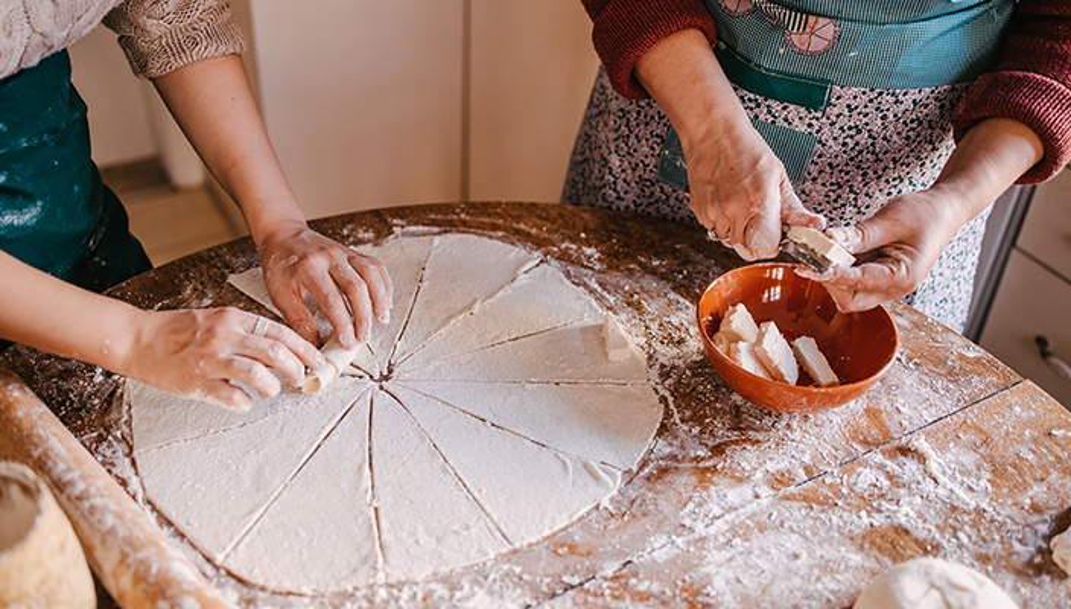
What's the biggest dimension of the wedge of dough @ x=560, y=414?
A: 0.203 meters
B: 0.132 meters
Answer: A
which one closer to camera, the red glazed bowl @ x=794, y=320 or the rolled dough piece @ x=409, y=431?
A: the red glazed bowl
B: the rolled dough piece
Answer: B
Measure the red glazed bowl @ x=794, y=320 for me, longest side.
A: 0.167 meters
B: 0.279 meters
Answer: A
